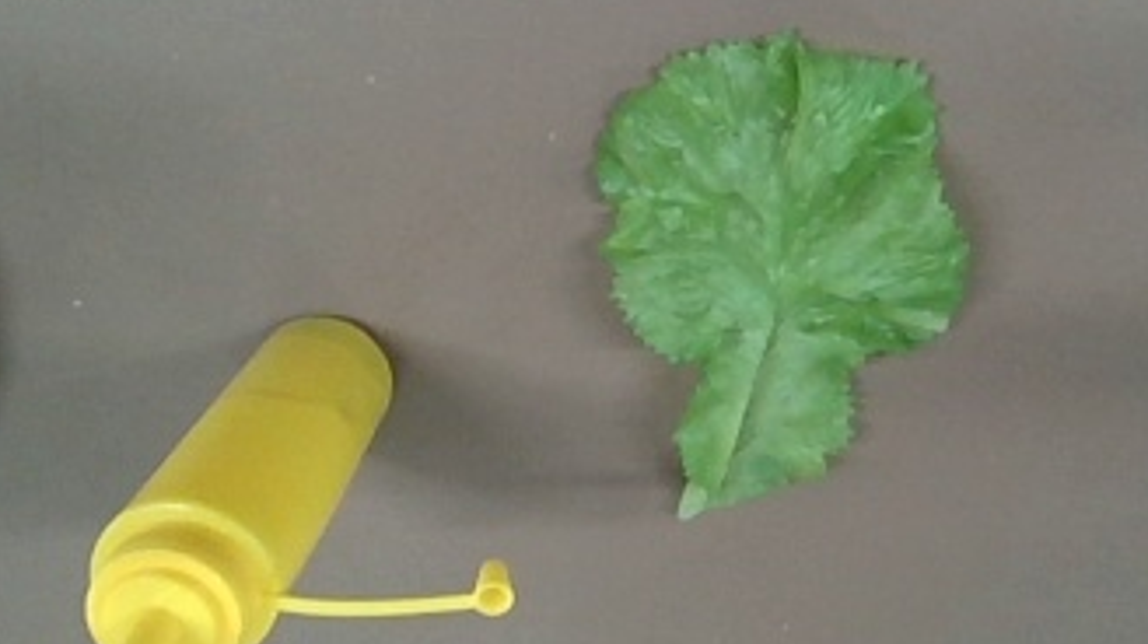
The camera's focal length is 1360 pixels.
> To blur out the leaf for privacy, which half of the image should I blur, right or left?
[A] right
[B] left
[A] right
> Sweeping a sheet leftward across the whole view, which ends up covered last: the yellow squeeze bottle at pixel [194, 565] or the leaf?
[A] the yellow squeeze bottle
[B] the leaf
[A] the yellow squeeze bottle
> Scanning the photo from top to bottom, which of the yellow squeeze bottle at pixel [194, 565] or the leaf would you reach last?
[A] the leaf
[B] the yellow squeeze bottle
[B] the yellow squeeze bottle
